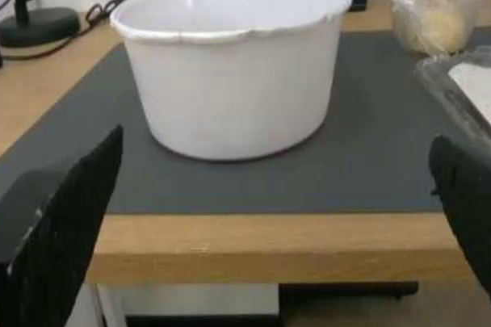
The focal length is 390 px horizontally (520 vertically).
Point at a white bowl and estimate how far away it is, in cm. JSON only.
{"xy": [235, 62], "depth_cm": 30.1}
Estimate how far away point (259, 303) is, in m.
1.183
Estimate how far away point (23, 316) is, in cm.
7.7
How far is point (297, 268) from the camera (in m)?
0.267
